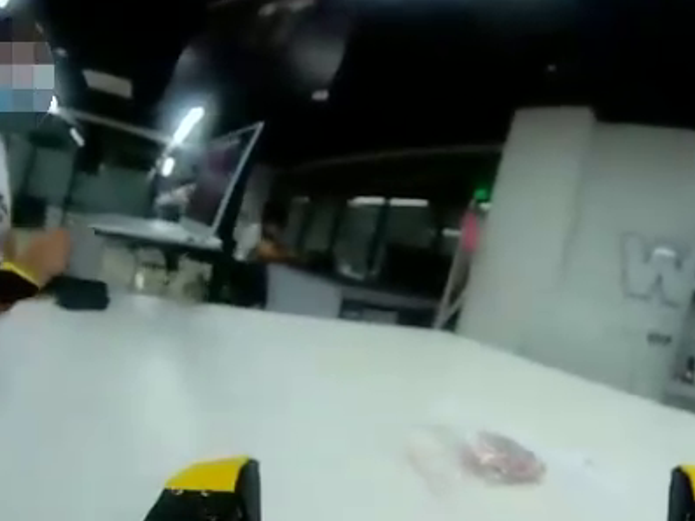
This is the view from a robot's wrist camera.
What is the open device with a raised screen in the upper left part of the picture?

It is a laptop computer.

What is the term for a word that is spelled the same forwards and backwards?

Such a word is called a palindrome.

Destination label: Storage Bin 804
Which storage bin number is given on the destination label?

The destination label gives storage bin number 804.

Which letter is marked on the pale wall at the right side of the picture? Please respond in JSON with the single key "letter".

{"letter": "W"}

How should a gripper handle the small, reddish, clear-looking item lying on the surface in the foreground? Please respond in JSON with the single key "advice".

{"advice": "Approach it slowly from above and close the gripper gently, since it may be soft or easily crushed."}

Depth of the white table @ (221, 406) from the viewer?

around 0.320 m

